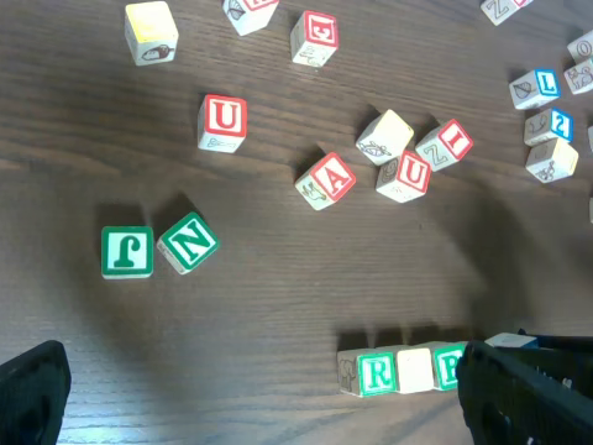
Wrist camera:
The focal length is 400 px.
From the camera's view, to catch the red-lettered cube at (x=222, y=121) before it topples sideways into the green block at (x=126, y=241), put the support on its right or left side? left
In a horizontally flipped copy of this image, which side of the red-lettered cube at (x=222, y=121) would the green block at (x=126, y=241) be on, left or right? right
